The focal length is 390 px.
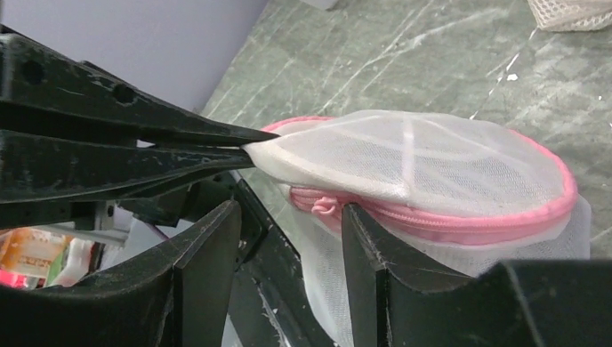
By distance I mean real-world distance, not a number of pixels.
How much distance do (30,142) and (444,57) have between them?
0.355 meters

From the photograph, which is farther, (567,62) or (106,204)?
(567,62)

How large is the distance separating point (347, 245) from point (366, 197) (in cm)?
2.9

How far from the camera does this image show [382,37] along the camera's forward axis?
1.473ft

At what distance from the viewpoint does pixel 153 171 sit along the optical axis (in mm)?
158

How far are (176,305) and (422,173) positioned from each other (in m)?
0.110

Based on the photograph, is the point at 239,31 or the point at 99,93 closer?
the point at 99,93

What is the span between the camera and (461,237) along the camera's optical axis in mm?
150

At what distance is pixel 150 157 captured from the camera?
15.7cm

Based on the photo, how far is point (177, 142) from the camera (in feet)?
0.562

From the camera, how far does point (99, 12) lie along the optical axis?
61.2cm

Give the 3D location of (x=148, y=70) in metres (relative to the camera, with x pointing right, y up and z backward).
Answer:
(-0.284, 0.186, -0.689)

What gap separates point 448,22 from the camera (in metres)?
0.387

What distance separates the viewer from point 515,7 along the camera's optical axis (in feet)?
1.111

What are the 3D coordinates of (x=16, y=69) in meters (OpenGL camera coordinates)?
(-0.089, 0.032, -0.116)

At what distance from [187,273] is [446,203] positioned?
0.103m

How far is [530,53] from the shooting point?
31.4cm

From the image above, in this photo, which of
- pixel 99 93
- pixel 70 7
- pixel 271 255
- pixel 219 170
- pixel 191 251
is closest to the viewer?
pixel 191 251

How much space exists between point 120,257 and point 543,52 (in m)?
0.778

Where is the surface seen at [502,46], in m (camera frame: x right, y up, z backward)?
(0.173, 0.112, -0.335)

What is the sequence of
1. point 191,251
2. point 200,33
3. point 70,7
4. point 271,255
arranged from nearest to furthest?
point 191,251 < point 271,255 < point 70,7 < point 200,33

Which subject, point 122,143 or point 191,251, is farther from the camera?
point 122,143

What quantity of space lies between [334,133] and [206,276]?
94 millimetres
